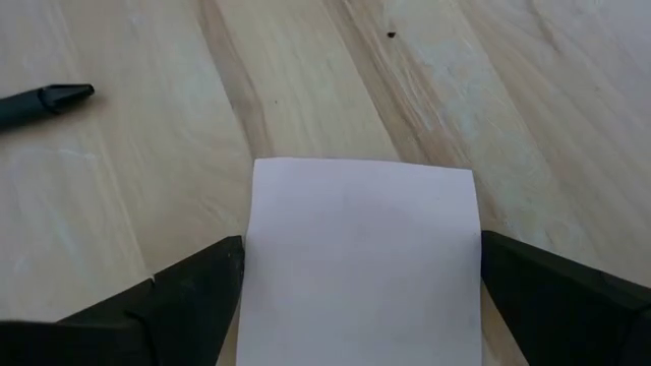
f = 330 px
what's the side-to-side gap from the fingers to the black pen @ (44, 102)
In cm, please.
10.9 cm to the left.
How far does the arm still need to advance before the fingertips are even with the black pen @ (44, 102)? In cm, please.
About 1.9 cm.
